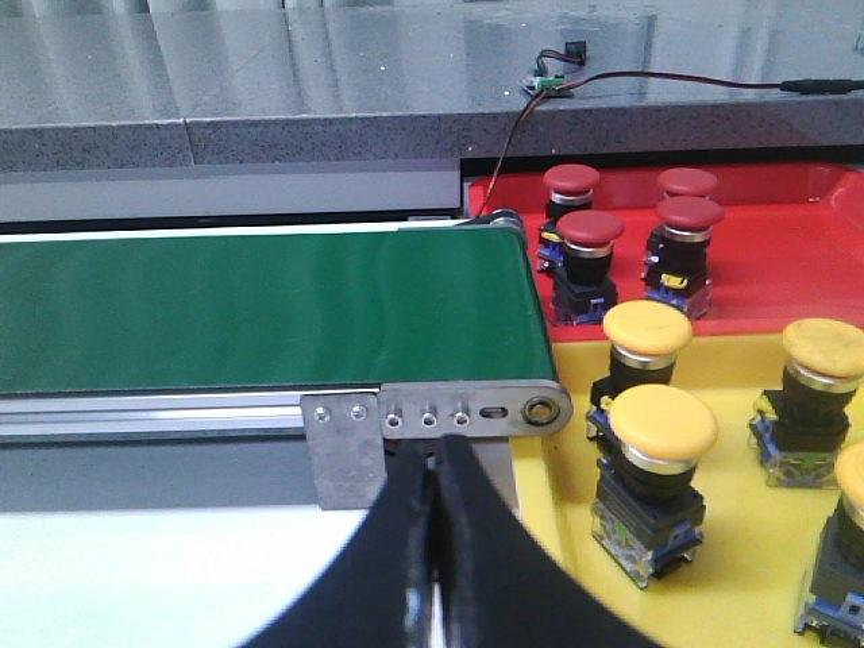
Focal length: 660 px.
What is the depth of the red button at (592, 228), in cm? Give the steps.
Actual size: about 3.7 cm
Edges: (556, 228), (623, 228)
Size in pixels = 623 - 556 = 67 px
Distance from the camera = focal length * actual size / size in pixels = 660 * 3.7 / 67 = 36.4 cm
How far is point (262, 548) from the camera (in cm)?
30.1
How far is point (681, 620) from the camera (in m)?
0.262
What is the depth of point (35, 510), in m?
0.325
